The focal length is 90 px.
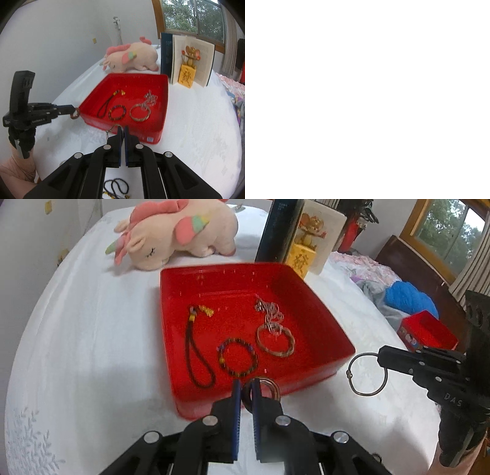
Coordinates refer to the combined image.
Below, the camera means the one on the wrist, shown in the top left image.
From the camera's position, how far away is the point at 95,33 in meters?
1.241

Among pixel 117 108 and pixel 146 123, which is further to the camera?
pixel 117 108

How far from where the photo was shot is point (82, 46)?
114.1cm

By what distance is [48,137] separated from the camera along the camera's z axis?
11.77 inches

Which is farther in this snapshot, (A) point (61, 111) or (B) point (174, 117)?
(B) point (174, 117)

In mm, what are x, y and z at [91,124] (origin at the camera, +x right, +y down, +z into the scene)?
(-100, 65, 287)

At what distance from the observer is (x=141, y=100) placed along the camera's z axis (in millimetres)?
332

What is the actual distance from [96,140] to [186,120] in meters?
0.278

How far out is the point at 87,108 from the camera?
1.033 feet

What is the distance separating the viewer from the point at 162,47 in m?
0.296

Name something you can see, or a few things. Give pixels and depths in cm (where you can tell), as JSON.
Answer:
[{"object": "thin silver hoop", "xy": [113, 127]}, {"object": "mouse figurine", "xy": [189, 67], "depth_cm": 28.5}, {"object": "red tin box", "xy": [164, 107]}]

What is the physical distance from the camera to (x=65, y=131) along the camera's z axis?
0.304 m

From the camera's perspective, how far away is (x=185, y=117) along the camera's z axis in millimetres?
241

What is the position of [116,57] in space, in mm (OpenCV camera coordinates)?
(-32, -237, 430)

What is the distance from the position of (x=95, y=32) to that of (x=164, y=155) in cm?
182.4

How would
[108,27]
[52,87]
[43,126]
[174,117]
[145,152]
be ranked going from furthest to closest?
[108,27] → [52,87] → [43,126] → [174,117] → [145,152]

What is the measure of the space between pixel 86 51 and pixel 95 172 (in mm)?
1578

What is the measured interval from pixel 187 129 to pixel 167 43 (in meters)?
0.319
